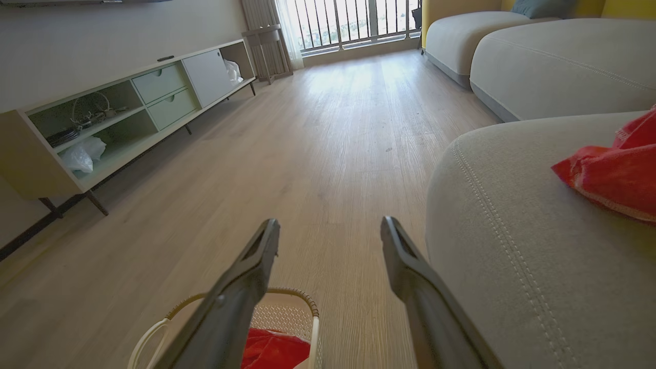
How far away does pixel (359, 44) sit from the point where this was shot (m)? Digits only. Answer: 3.268
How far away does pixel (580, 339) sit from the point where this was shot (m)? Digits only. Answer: 0.164
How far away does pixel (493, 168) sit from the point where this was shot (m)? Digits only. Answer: 0.324
